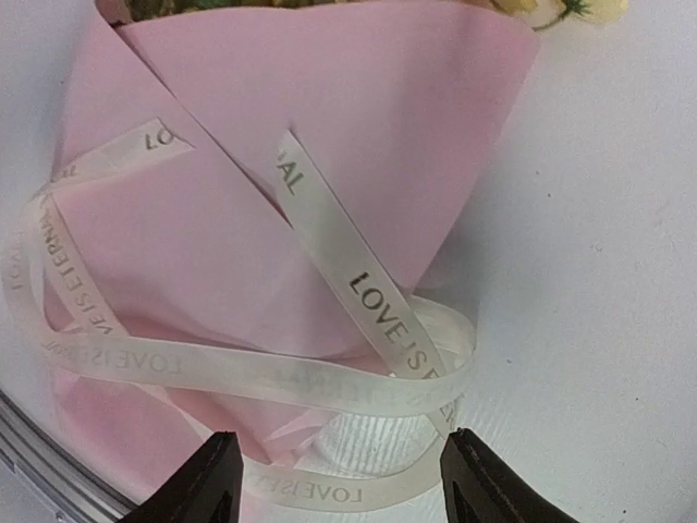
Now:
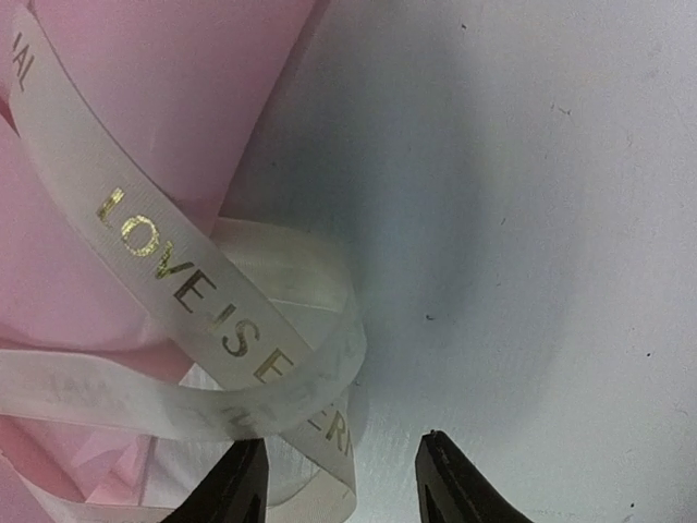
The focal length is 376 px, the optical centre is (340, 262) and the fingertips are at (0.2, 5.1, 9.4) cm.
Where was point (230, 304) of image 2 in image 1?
[414, 342]
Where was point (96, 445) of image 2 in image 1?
[301, 422]
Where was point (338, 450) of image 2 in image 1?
[449, 430]
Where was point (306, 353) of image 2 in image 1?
[445, 373]
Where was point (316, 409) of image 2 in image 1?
[445, 403]
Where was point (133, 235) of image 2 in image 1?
[369, 299]
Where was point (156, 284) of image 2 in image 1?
[376, 326]
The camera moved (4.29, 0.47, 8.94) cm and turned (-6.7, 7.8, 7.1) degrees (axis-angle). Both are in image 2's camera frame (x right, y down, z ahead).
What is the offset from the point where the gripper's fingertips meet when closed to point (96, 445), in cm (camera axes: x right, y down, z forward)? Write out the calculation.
Match in image 1: (301, 422)
Lens distortion: too large to triangulate
Estimated depth ≈ 8.8 cm
Right of the camera ≈ -7.4 cm
Down from the camera ≈ 5.6 cm
Offset = (right, down, depth) − fingertips = (-7.4, 5.6, 8.8) − (0.2, 5.1, 9.4) = (-7.6, 0.5, -0.6) cm
Between the fingers? no
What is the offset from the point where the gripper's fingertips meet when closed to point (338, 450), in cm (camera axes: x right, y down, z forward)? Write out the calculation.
Match in image 1: (449, 430)
Lens distortion: too large to triangulate
Estimated depth ≈ 10.2 cm
Right of the camera ≈ -0.1 cm
Down from the camera ≈ 5.6 cm
Offset = (right, down, depth) − fingertips = (-0.1, 5.6, 10.2) − (0.2, 5.1, 9.4) = (-0.3, 0.5, 0.8) cm
Between the fingers? maybe
